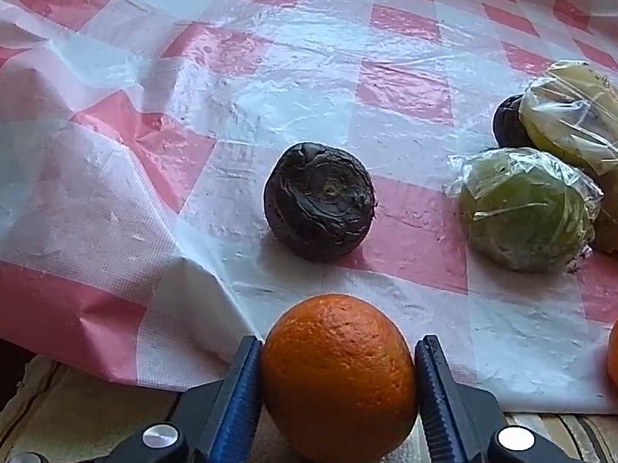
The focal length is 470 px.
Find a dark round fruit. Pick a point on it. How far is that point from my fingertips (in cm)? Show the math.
Where the fingertips would meet: pixel (342, 357), depth: about 13.1 cm
Dark round fruit: pixel (317, 189), depth: about 16.0 cm
Ahead = object depth - fingertip depth = 16.0 - 13.1 = 2.9 cm
Right of the fingertips: about -0.9 cm
Down from the fingertips: about -5.1 cm
Total distance = sqrt(ahead^2 + right^2 + down^2) = sqrt(2.9^2 + (-0.9)^2 + (-5.1)^2) = 5.9 cm
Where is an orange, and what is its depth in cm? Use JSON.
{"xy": [338, 383], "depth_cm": 10.2}
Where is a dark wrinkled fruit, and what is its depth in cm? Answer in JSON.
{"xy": [506, 124], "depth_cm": 22.4}
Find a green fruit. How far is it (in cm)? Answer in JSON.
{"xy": [527, 209], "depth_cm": 17.2}
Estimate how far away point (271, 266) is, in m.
0.161
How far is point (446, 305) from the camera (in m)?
0.166
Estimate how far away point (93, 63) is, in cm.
20.7
